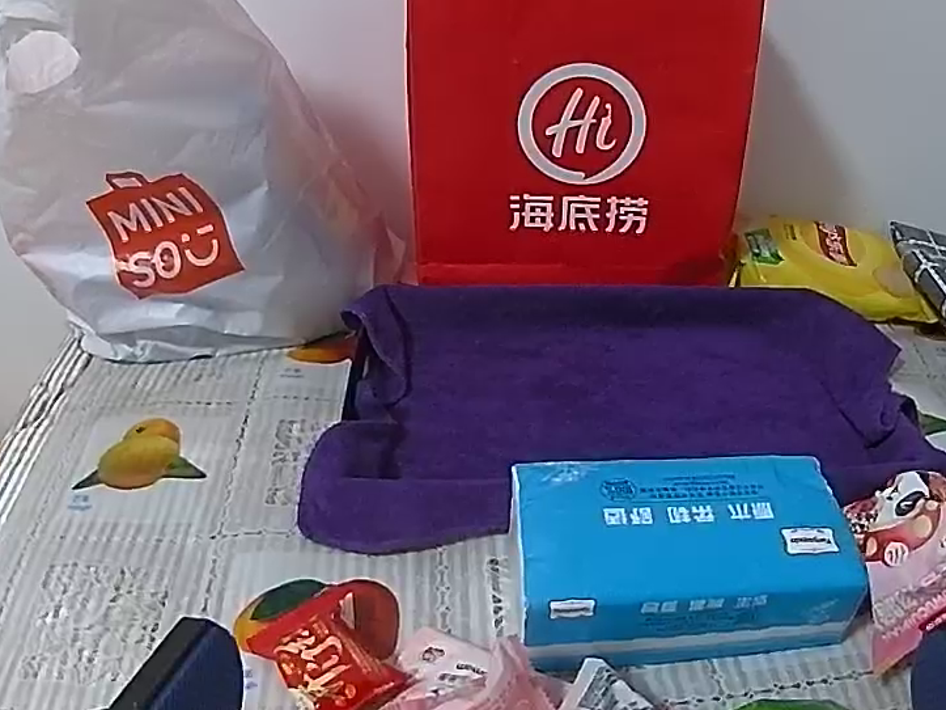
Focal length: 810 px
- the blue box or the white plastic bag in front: blue box
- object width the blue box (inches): 4
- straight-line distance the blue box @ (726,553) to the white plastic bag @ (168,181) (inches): 15
